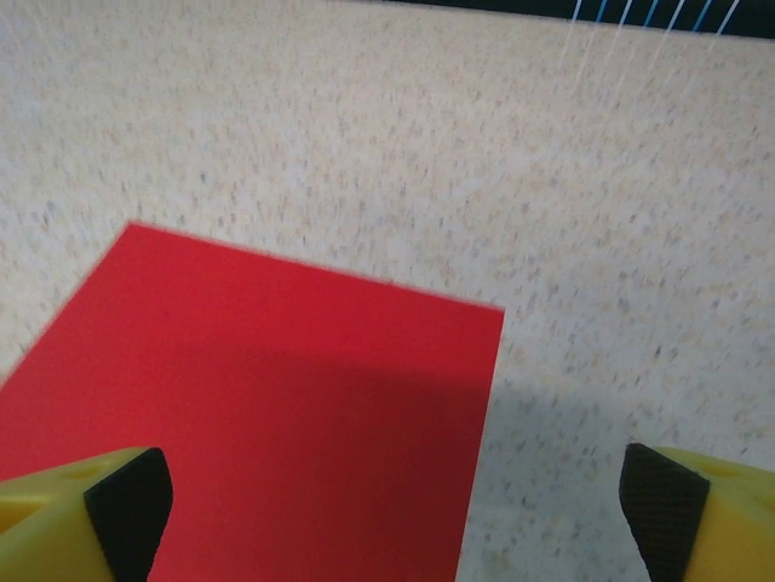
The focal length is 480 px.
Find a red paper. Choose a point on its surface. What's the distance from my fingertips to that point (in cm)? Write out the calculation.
Where the fingertips would meet: at (396, 472), depth ≈ 9.3 cm
Red paper: at (310, 399), depth ≈ 18.6 cm
Ahead = object depth - fingertip depth = 18.6 - 9.3 = 9.3 cm
Right of the fingertips ≈ -3.2 cm
Down from the fingertips ≈ 0.6 cm
Total distance = √(ahead² + right² + down²) = √(9.3² + (-3.2)² + 0.6²) = 9.9 cm
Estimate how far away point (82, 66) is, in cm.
32.1
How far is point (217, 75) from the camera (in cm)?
31.4
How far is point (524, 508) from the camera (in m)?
0.164
